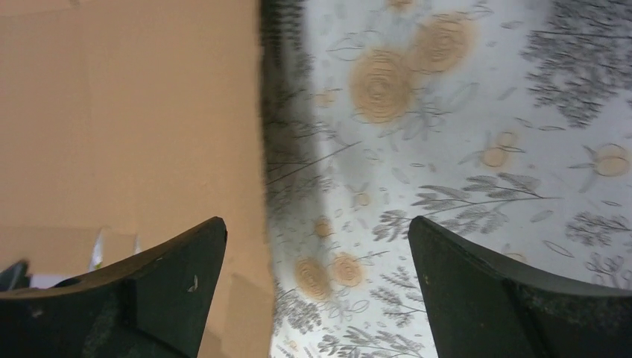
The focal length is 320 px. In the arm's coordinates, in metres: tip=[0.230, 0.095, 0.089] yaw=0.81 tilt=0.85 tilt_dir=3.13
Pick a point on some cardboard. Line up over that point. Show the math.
Cardboard: pixel (133, 153)
Going straight down, the gripper lands at: (395, 181)
Offset right in the image ≈ -0.270 m
Offset up in the image ≈ -0.006 m (measured parallel to the ground, though from here the point appears above the landing spot)
Image right, in the arm's axes = (cos(yaw), sin(yaw)) = (cos(0.81), sin(0.81)) = (0.689, 0.724)
Image up, in the arm's axes = (-sin(yaw), cos(yaw)) = (-0.724, 0.689)
Move = offset right × image right + offset up × image up = -0.270 × (0.689, 0.724) + (-0.006) × (-0.724, 0.689) = (-0.182, -0.200) m
Goal = tip + move = (0.230, 0.095) + (-0.182, -0.200) = (0.048, -0.105) m
Length of the move = √((-0.182)² + (-0.200)²) = 0.270 m
Lined up before moving (within 0.02 m)? 0.270 ≥ 0.02, so no
